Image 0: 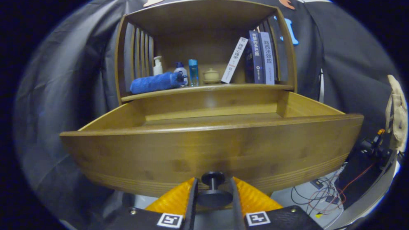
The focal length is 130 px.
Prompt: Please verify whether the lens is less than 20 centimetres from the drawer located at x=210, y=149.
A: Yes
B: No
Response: A

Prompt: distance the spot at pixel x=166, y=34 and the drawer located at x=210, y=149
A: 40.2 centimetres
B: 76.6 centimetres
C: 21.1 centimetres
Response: B

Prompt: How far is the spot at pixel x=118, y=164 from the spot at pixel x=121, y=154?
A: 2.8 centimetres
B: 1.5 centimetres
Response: A

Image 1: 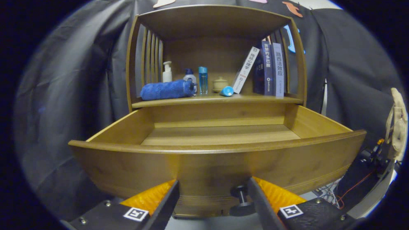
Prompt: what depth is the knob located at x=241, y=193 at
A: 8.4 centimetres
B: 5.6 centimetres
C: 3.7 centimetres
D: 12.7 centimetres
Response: D

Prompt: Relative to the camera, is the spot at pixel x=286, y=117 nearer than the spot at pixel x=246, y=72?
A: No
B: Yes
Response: B

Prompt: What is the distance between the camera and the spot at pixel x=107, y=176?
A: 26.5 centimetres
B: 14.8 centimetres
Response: B

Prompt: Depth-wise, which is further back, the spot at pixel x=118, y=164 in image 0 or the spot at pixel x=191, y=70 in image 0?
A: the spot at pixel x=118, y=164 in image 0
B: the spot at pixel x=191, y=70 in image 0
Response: B

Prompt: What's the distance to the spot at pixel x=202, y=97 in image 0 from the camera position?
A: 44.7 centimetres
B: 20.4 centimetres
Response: A

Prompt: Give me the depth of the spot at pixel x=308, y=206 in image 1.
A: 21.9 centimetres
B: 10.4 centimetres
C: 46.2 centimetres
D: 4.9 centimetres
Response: D

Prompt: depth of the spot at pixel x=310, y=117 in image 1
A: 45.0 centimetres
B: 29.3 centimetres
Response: B

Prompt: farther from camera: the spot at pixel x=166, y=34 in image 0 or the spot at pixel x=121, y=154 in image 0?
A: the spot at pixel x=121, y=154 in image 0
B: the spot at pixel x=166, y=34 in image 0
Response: B

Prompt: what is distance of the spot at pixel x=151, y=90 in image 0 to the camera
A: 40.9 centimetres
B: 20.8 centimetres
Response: A

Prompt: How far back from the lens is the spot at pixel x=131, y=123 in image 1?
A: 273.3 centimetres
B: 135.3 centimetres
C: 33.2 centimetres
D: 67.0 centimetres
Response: C

